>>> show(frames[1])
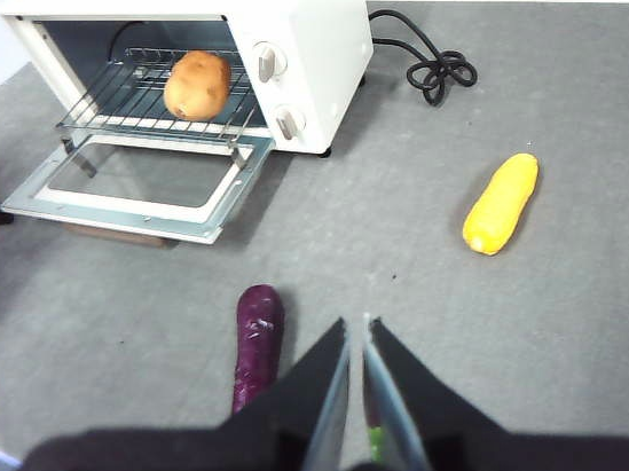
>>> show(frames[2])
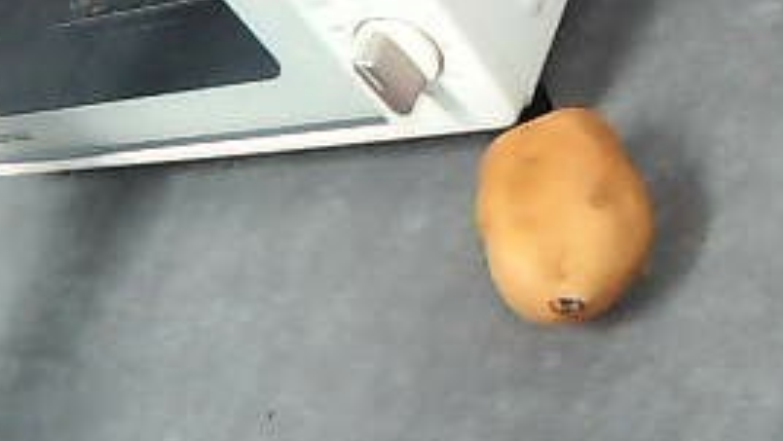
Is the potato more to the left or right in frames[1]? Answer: Left.
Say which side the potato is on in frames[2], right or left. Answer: Right.
